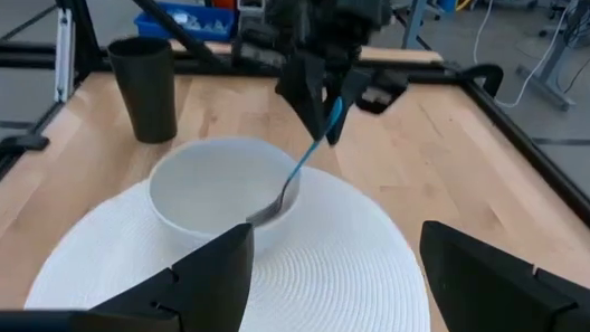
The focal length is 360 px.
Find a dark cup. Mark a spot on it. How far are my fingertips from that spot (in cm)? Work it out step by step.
Where the fingertips would meet: pixel (335, 235), depth: about 10.9 cm
Dark cup: pixel (146, 111), depth: about 47.1 cm
Ahead = object depth - fingertip depth = 47.1 - 10.9 = 36.2 cm
Right of the fingertips: about -21.1 cm
Down from the fingertips: about -10.1 cm
Distance = sqrt(ahead^2 + right^2 + down^2) = sqrt(36.2^2 + (-21.1)^2 + (-10.1)^2) = 43.1 cm
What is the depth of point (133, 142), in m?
0.506
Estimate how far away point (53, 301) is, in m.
0.314
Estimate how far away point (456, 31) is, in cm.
354.4
